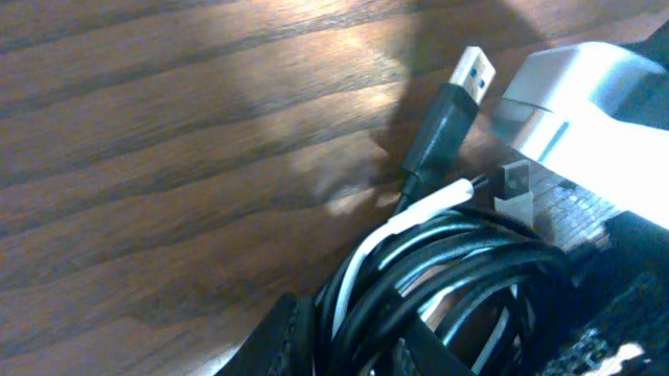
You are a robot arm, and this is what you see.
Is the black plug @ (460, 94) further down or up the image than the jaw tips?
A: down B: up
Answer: B
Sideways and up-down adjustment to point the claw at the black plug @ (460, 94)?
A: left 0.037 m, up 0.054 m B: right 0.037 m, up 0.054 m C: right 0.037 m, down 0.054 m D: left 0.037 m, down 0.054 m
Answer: B
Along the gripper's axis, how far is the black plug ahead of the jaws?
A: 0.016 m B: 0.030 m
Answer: B
